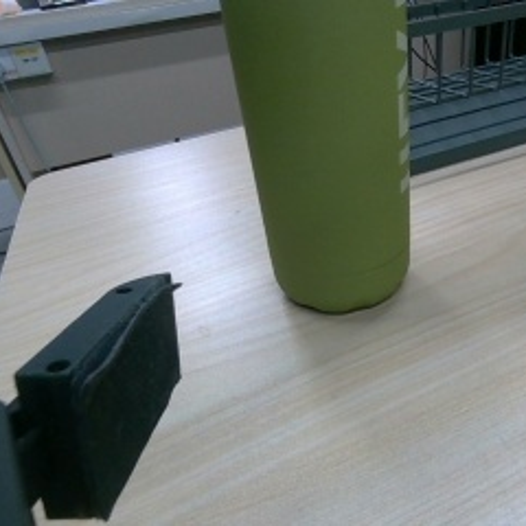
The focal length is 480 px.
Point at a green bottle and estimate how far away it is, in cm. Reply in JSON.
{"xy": [316, 49], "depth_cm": 16.5}
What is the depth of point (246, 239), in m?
0.307
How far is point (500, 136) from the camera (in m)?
0.371
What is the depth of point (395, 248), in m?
0.224
